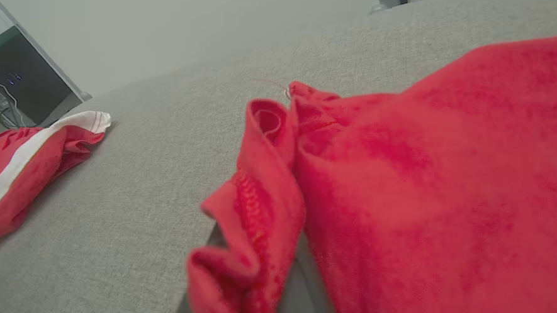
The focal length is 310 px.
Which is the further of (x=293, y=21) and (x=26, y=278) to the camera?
(x=293, y=21)

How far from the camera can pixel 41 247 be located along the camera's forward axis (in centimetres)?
22.6

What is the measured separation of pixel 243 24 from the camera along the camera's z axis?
0.683m

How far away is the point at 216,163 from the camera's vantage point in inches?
8.36

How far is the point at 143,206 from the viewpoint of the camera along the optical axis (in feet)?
0.686

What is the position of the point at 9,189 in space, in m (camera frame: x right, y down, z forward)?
(-0.237, 0.029, 0.251)

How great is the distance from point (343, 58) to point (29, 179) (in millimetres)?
296

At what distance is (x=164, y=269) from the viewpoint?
6.49 inches

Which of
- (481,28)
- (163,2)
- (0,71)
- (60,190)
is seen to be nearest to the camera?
(481,28)

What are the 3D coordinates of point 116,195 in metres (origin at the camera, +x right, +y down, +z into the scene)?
(-0.126, 0.030, 0.232)

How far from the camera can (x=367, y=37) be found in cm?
27.8

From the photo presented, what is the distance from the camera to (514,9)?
0.231 meters

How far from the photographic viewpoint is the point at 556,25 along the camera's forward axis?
0.199 meters

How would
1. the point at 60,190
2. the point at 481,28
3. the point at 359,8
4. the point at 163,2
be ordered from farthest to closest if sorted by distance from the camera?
the point at 163,2 > the point at 359,8 > the point at 60,190 > the point at 481,28

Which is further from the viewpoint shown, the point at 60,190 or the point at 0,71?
the point at 0,71

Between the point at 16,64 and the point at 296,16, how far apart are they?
1.625 metres

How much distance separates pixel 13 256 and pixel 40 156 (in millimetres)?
89

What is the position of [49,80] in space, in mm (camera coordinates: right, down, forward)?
(-1278, -428, 1615)

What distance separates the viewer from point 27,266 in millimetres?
217

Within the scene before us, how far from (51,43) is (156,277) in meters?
1.033

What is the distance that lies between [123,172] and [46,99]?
1788 mm

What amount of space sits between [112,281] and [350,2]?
60.5cm

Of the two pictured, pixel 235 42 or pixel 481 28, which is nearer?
pixel 481 28
